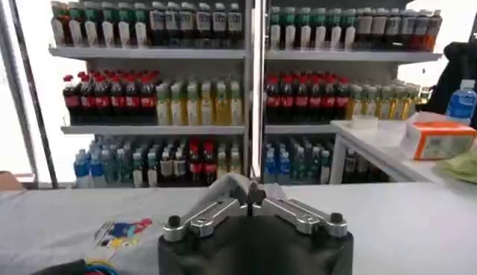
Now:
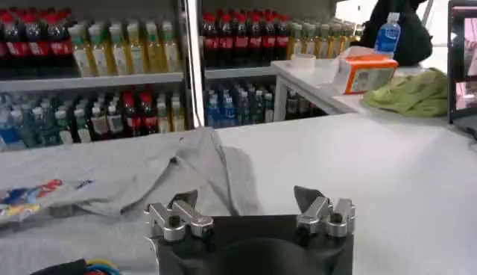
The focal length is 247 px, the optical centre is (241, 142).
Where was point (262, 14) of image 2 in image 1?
[322, 76]
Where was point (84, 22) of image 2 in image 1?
[168, 82]
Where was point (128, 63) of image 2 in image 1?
[198, 115]
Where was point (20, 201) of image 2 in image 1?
[122, 234]
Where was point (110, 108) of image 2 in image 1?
[177, 154]
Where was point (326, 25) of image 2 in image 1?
[387, 87]
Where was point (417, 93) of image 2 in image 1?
out of view
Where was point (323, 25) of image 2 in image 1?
[385, 87]
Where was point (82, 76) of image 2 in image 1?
[159, 125]
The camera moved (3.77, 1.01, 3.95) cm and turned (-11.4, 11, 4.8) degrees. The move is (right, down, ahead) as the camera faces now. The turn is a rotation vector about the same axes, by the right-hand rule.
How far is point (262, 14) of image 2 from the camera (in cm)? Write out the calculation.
Same point in image 1: (322, 76)
Lens distortion: small
With the camera's turn undone = (322, 76) rotated by (11.4, -11, -4.8) degrees = (268, 19)
Shift in x = 268 - 262 = 6 px, too small to triangulate
Depth ~ 126.6 cm
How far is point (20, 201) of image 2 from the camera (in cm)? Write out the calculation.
Same point in image 1: (122, 234)
Lens distortion: small
With the camera's turn undone = (122, 234) rotated by (11.4, -11, -4.8) degrees = (73, 200)
Shift in x = 73 - 20 = 53 px
Pixels from centre = 73 - 241 = -168 px
Depth = (focal length * move right - pixels from centre * move ahead) / shift = (247 * 3.77 - (-168) * 3.95) / 53 = (931.19 - (-663.6)) / 53 = 1594.79 / 53 = 30.1 cm
